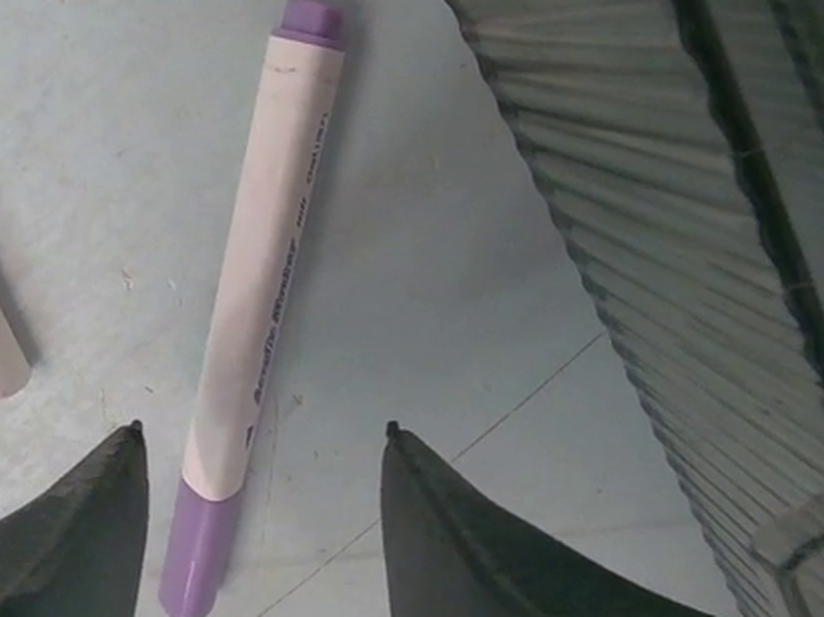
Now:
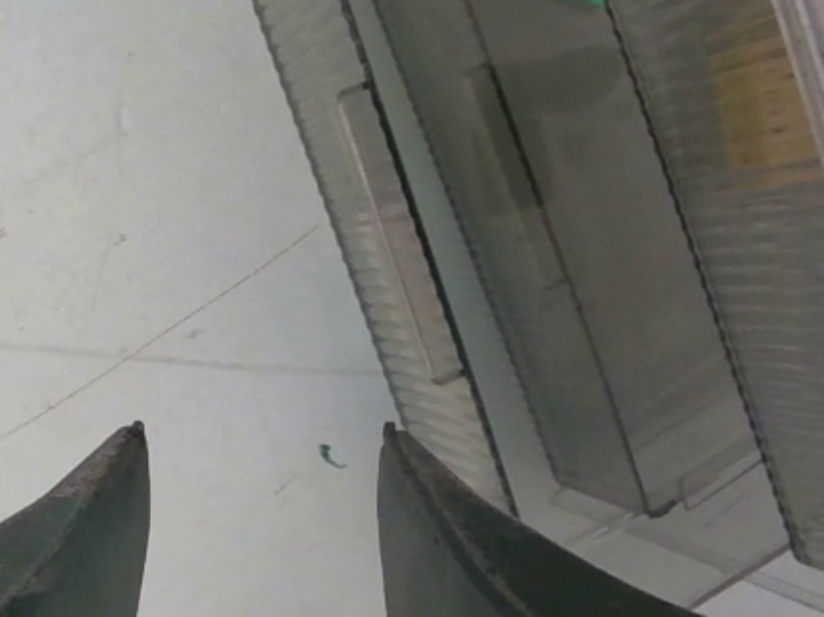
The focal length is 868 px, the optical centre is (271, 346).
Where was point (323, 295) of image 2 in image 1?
[630, 420]
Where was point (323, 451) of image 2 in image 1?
out of view
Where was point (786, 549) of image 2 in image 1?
out of view
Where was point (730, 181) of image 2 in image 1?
out of view
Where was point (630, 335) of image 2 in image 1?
out of view
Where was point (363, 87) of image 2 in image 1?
out of view
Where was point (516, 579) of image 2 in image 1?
on the gripper
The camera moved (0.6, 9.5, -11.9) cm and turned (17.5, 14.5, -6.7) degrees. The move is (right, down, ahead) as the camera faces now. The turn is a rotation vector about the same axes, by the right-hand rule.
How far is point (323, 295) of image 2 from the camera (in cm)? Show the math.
Same point in image 1: (630, 420)
Lens distortion: small
Without the rotation = (630, 420) rotated by (-17.5, -14.5, 6.7) degrees = (383, 719)
Disparity in y = 719 − 295 = 424 px
Pixels from centre = 719 − 346 = 373 px
Depth = (focal length × move down − pixels from centre × move ahead) ÷ disparity = (868 × 9.5 − 373 × (-11.9)) ÷ 424 = (8246 − (-4438.7)) ÷ 424 = 12684.7 ÷ 424 = 29.9 cm
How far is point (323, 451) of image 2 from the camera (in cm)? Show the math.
Same point in image 1: out of view, so can't triangulate
Estimated depth ≈ 30.3 cm
